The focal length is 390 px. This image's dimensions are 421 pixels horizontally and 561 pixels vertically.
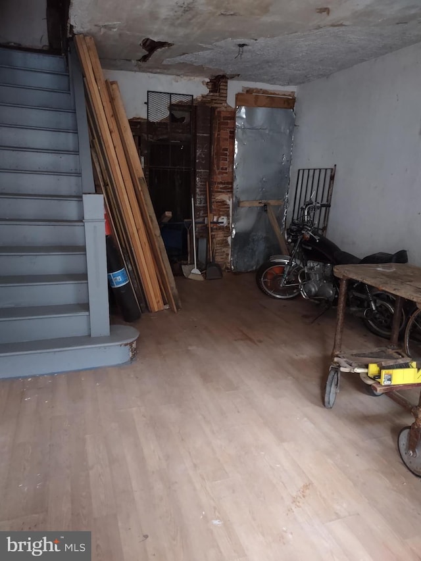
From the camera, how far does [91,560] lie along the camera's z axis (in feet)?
4.66

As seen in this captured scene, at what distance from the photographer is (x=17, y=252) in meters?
2.93

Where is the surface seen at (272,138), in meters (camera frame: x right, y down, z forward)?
(0.85, -1.97, 5.34)

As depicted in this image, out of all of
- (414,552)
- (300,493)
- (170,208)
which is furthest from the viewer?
(170,208)

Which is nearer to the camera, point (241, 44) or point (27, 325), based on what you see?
point (27, 325)

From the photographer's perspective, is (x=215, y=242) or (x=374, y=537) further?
(x=215, y=242)

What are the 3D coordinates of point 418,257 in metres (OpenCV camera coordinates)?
(1.89, -0.21, 3.49)

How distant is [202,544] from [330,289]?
2803mm

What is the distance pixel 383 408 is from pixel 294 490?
38.7 inches

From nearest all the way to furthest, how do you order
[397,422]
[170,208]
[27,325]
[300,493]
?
[300,493] → [397,422] → [27,325] → [170,208]

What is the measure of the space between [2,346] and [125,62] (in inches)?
130

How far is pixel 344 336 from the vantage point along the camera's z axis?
11.4ft

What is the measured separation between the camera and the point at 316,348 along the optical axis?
3238 millimetres

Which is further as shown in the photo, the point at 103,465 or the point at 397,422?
the point at 397,422

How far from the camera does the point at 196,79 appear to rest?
4859 millimetres

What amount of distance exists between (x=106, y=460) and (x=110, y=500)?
0.83 ft

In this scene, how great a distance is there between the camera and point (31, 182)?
3.44 metres

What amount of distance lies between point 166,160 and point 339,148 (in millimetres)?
2129

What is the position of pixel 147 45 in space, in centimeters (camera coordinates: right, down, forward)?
(-60, -223, 367)

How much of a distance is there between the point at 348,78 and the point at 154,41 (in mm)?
2164

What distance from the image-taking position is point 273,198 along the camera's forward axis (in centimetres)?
556

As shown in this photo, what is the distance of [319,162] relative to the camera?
4.88 m

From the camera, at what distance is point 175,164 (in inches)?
198
